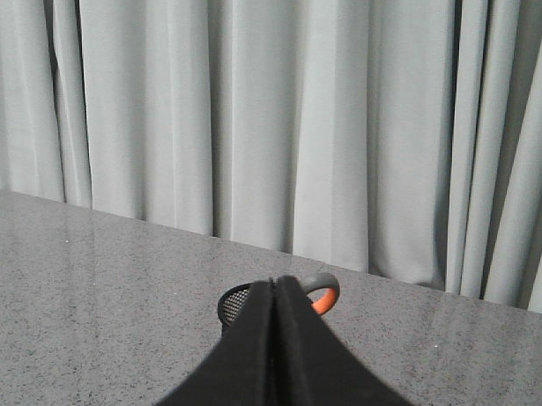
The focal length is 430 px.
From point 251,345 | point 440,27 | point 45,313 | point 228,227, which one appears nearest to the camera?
point 251,345

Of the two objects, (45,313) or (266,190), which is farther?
(266,190)

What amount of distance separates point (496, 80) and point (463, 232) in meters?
0.212

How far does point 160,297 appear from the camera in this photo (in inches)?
22.61

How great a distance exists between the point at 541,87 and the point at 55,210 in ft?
2.762

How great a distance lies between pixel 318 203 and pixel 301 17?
28.0cm

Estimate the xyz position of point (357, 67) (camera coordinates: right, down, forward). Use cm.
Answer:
(12.3, -19.3, 60.9)

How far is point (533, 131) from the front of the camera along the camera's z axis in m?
0.556

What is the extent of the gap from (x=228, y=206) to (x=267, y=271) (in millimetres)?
157

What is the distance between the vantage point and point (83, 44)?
760 millimetres

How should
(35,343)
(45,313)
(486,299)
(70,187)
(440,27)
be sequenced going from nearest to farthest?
(35,343), (45,313), (440,27), (486,299), (70,187)

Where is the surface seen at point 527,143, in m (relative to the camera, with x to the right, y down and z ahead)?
(0.335, -0.078, 0.563)

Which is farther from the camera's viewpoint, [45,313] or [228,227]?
[228,227]

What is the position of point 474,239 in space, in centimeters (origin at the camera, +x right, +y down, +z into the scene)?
(29.1, 5.3, 61.8)

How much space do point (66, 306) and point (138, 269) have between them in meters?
0.122

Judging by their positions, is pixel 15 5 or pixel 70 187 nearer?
pixel 15 5

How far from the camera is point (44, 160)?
2.837ft

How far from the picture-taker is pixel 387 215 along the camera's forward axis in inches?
26.72

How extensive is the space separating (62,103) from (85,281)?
0.395 meters

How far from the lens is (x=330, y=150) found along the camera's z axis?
644 millimetres

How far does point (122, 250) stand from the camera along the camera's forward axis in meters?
0.703

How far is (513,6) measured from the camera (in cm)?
52.5

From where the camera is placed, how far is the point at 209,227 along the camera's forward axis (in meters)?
0.778
